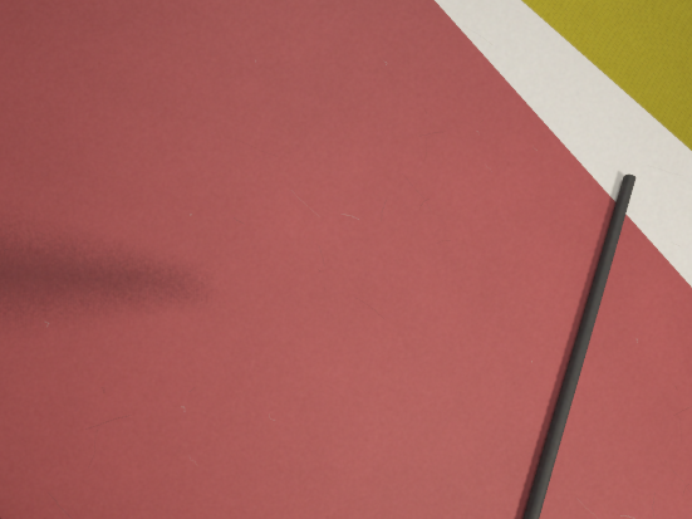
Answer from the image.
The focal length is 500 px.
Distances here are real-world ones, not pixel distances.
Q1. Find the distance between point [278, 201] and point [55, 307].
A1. Roughly 9.4 centimeters

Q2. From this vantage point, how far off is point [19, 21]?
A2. Roughly 20.4 centimeters

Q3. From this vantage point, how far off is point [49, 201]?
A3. Roughly 19.1 centimeters

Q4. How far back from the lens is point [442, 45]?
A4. Roughly 26.2 centimeters

